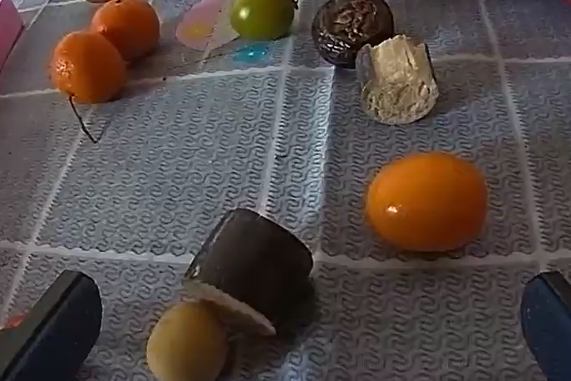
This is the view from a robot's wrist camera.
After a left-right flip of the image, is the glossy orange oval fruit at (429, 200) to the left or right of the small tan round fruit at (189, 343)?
Left

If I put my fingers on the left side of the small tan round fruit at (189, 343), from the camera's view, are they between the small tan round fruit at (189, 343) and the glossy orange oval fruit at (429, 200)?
No

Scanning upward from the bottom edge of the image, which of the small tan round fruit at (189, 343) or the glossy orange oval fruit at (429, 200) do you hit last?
The glossy orange oval fruit

